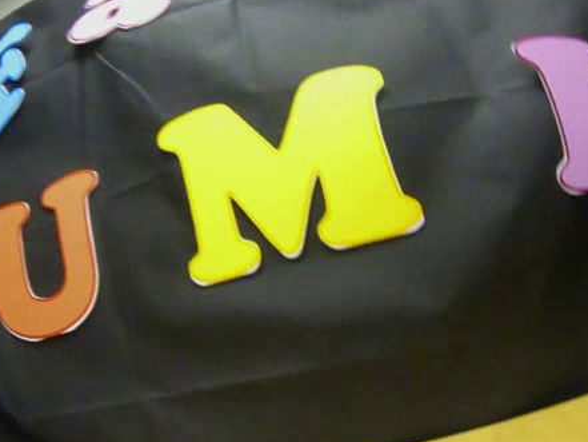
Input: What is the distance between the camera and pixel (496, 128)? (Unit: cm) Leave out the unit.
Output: 54.5
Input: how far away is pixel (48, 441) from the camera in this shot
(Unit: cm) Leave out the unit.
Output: 59.4
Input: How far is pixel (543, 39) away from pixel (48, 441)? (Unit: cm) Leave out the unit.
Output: 115.5
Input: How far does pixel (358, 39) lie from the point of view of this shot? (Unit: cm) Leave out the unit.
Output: 60.3
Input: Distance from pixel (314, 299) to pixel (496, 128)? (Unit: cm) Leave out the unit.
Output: 37.7
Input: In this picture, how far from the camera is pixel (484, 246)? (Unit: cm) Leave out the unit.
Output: 53.6
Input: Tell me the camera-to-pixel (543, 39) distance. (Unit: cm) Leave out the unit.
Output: 54.7
